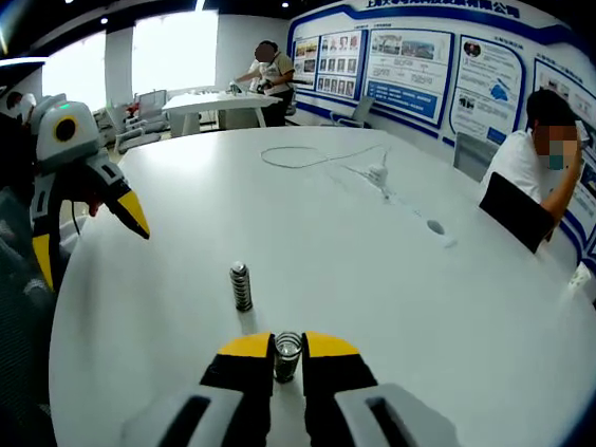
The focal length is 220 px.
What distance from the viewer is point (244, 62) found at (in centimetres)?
354.1

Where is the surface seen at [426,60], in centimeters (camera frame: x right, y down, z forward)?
(131.4, -164.6, 151.0)

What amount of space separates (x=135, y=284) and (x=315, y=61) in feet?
13.406

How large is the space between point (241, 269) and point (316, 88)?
3.951 meters

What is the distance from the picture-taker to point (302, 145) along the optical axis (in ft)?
2.075

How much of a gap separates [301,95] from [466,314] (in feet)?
14.402

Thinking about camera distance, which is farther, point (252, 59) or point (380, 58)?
point (252, 59)

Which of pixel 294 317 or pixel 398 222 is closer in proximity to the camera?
pixel 294 317

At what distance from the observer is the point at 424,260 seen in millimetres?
279

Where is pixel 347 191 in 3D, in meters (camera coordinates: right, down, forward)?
(0.094, -0.061, 0.416)

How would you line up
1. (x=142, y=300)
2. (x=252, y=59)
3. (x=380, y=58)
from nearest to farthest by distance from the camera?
(x=142, y=300)
(x=380, y=58)
(x=252, y=59)

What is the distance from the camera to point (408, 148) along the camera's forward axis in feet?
2.743

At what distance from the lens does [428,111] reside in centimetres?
175.4

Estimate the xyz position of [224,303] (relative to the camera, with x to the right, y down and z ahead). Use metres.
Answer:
(-0.071, 0.078, 0.198)

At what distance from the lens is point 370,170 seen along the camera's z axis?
1.458 ft

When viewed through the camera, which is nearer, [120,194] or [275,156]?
[120,194]

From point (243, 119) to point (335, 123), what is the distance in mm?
1271

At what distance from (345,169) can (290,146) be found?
195 mm

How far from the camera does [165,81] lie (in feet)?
10.064

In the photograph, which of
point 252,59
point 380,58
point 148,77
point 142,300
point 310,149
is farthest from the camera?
point 252,59

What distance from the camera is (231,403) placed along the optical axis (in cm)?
4.5

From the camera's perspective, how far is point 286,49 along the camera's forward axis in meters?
3.696

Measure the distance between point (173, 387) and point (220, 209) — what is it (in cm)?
25.7
